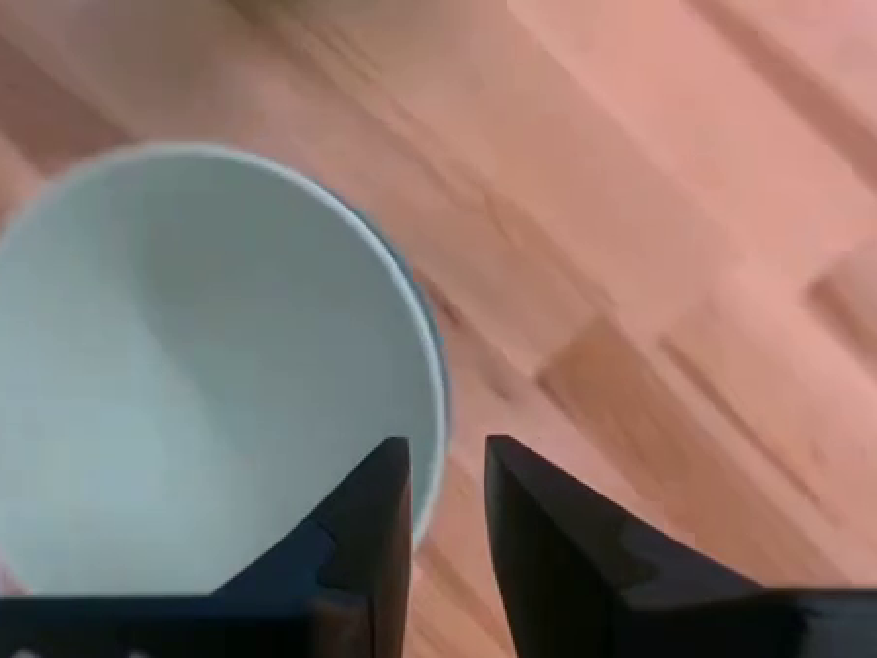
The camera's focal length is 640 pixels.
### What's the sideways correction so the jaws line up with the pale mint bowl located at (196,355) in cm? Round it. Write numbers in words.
Eight centimetres to the left.

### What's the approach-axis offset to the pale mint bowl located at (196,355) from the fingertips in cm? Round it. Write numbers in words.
Thirteen centimetres.

